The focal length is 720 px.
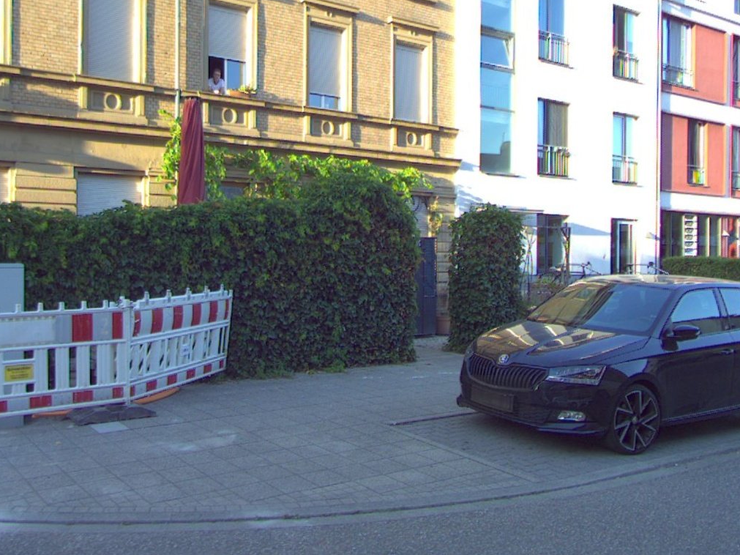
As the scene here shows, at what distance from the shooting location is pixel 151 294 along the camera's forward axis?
8352 millimetres

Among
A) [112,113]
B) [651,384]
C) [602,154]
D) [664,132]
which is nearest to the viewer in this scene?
[651,384]

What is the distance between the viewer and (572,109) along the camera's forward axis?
24.9 m

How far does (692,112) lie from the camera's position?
29.9m

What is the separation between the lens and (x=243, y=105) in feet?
55.9

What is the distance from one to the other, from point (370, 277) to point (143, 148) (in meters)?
7.54

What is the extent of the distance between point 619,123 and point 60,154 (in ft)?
65.4

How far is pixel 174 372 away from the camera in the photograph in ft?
25.9

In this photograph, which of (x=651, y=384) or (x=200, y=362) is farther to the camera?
(x=200, y=362)

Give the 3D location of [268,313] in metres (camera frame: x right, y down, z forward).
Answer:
(-1.36, 0.46, 9.40)

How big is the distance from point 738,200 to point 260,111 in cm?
2317

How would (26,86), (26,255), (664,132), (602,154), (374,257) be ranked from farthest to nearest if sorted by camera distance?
(664,132) > (602,154) > (26,86) > (374,257) > (26,255)

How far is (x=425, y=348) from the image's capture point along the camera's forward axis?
39.8 feet

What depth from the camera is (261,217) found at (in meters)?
9.34

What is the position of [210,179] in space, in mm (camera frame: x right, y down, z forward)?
(-3585, -2111, 15768)

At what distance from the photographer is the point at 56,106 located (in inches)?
553

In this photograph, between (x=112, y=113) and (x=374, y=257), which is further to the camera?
(x=112, y=113)

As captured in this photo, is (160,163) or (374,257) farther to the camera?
(160,163)

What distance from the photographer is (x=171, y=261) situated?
8466mm

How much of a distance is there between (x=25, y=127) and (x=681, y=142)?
2441 cm

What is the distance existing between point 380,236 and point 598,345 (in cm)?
450

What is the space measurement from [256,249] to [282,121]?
361 inches

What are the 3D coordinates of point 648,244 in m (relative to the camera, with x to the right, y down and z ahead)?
(9.89, -1.20, 28.04)
